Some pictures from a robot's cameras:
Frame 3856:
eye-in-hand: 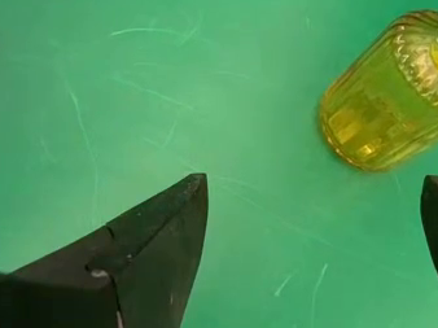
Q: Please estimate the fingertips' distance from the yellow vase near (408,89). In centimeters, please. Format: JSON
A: {"answer_cm": 9.9}
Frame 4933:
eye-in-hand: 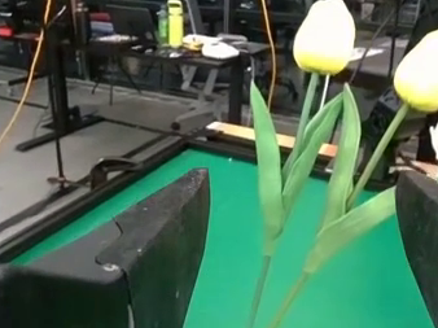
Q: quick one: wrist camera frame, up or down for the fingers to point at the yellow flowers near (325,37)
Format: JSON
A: {"answer": "up"}
